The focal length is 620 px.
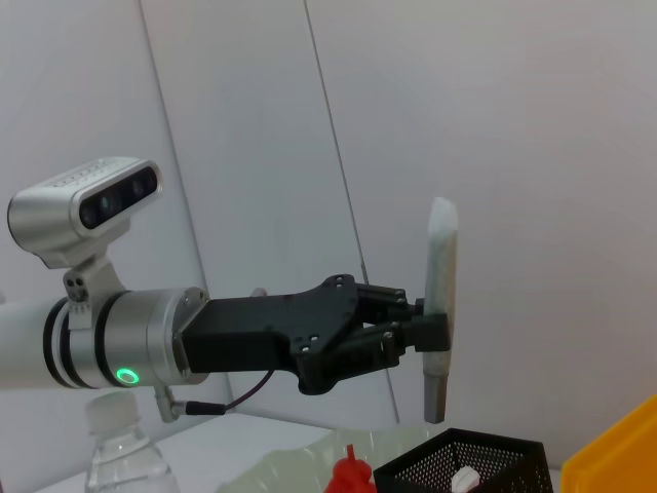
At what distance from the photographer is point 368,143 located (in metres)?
0.660

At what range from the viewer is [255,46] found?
2.550 feet

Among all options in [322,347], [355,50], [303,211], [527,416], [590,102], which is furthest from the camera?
[303,211]

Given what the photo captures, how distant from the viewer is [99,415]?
395 mm

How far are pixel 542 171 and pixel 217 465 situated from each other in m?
0.520

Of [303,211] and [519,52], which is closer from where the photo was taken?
[519,52]

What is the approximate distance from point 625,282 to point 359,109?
12.48 inches

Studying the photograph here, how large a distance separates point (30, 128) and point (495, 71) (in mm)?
648

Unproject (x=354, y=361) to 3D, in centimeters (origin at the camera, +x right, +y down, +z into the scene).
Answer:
(0.9, 5.4, 29.6)

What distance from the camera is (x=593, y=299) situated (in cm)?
50.5

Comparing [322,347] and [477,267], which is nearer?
[322,347]

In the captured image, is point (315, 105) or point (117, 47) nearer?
point (315, 105)

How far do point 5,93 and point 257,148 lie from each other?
353 mm

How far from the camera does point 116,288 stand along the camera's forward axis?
33.6cm

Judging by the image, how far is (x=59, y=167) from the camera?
2.898 feet

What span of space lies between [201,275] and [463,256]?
0.536 meters

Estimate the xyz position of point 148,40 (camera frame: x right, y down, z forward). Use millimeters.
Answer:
(-295, -326, 987)

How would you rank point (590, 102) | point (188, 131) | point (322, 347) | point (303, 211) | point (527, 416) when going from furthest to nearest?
point (188, 131) → point (303, 211) → point (527, 416) → point (590, 102) → point (322, 347)

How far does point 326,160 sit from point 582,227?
12.24 inches

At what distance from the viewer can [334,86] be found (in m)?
0.684

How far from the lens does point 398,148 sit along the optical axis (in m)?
0.629

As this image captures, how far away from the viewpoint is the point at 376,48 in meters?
0.626

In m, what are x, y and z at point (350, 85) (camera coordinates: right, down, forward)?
(0.016, -0.173, 0.664)
